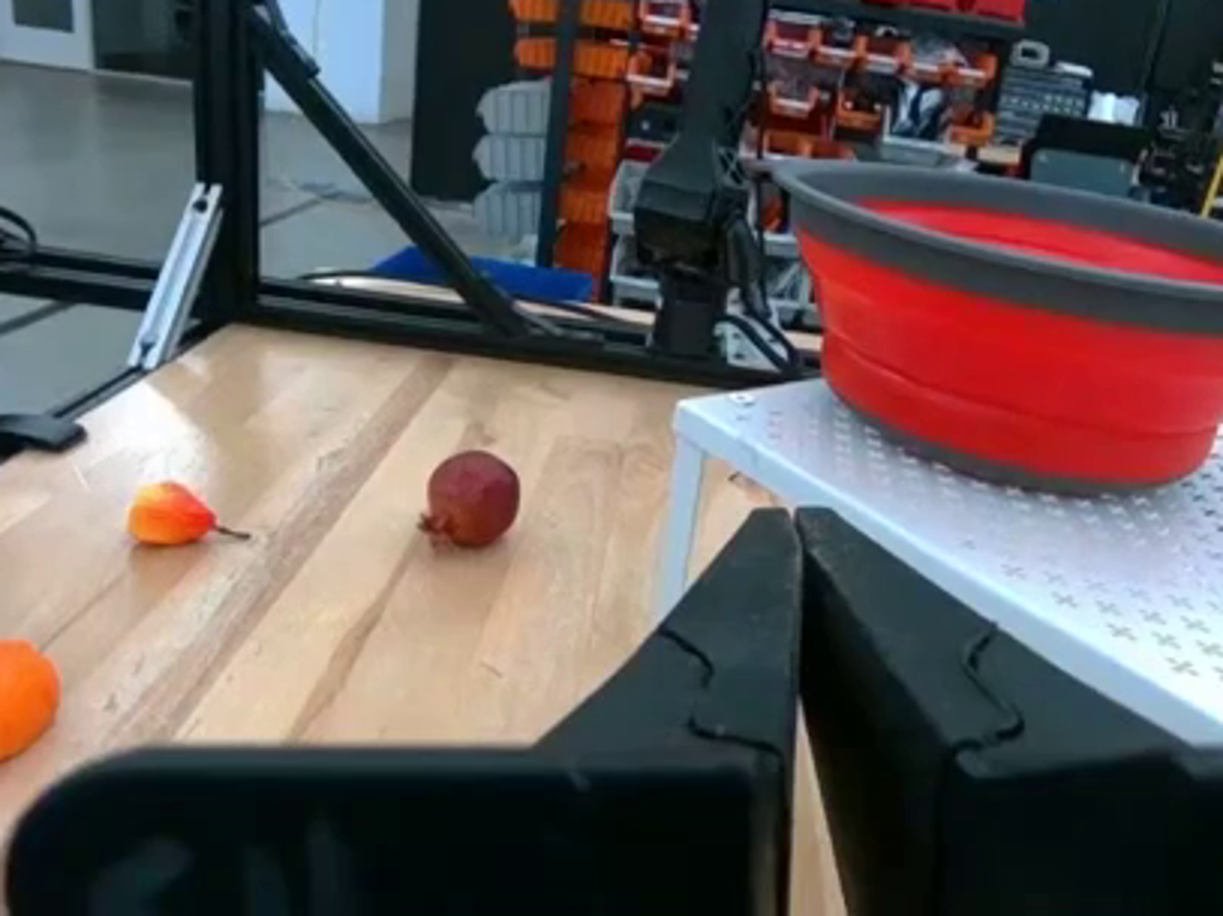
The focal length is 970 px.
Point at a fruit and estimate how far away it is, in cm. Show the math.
Position in the image: (470, 485)
Endpoints: (470, 451), (470, 545)
Span in pixels = 545 - 451 = 94 px
True span ≈ 4.7 cm
Depth = focal length * true span / span in pixels = 970 * 4.7 / 94 = 48.5 cm
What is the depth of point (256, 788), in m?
0.034
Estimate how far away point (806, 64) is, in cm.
226.2
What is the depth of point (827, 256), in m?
0.312
